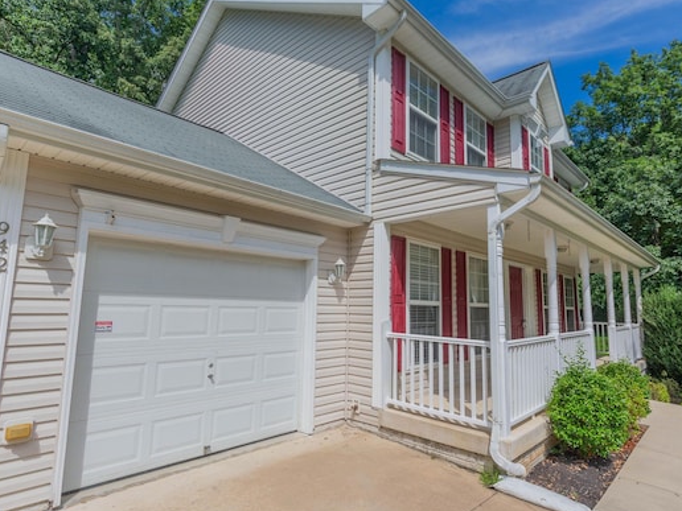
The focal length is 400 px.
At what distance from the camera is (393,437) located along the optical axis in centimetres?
490

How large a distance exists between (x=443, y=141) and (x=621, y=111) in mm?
18782

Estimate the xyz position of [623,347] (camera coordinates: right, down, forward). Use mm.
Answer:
(5758, 1891, 8188)

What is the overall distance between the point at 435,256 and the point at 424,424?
9.86ft

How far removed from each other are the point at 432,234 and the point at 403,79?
8.08 ft

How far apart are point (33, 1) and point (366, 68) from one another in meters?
14.9

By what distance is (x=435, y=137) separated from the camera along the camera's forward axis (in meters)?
7.00

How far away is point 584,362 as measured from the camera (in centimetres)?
535

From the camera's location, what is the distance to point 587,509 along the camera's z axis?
11.2 feet

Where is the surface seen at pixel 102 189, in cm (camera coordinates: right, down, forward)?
(-212, -59, 350)

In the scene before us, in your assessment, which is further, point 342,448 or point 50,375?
point 342,448

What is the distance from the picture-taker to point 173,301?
4.04m

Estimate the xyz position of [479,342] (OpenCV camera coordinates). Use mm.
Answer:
(1496, 946, 4321)

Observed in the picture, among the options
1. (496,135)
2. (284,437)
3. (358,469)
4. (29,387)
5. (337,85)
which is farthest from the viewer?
(496,135)

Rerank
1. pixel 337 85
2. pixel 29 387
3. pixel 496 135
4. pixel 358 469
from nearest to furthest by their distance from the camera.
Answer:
pixel 29 387, pixel 358 469, pixel 337 85, pixel 496 135

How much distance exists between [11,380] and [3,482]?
0.72 metres

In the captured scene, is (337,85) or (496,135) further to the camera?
(496,135)

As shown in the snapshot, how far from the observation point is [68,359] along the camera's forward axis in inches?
126

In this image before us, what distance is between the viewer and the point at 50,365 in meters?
3.11

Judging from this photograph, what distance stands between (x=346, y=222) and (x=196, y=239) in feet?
6.84

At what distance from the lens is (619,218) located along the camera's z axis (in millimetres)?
15313

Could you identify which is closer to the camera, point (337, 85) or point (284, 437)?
point (284, 437)

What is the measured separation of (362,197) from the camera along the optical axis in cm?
569
